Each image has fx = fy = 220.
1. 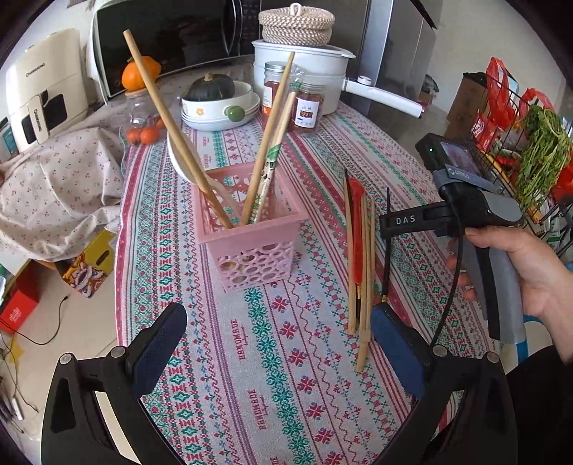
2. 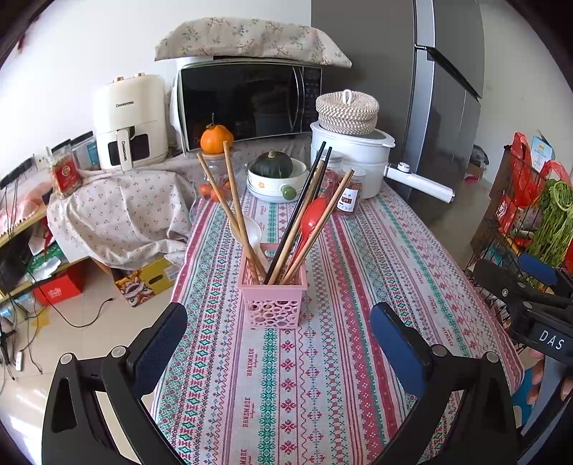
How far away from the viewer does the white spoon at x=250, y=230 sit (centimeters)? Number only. 27.1
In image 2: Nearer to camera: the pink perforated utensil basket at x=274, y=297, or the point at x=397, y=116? pink perforated utensil basket at x=274, y=297
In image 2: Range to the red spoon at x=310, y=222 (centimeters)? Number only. 24.6
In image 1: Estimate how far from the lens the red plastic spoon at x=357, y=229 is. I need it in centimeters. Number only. 26.7
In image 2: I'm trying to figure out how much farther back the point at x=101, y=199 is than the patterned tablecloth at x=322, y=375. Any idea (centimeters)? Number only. 22.6
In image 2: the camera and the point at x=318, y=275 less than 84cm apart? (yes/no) Yes.
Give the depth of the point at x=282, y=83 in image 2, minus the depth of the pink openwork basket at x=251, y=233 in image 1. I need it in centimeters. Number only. 40.2
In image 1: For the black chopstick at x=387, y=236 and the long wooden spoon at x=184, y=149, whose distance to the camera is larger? black chopstick
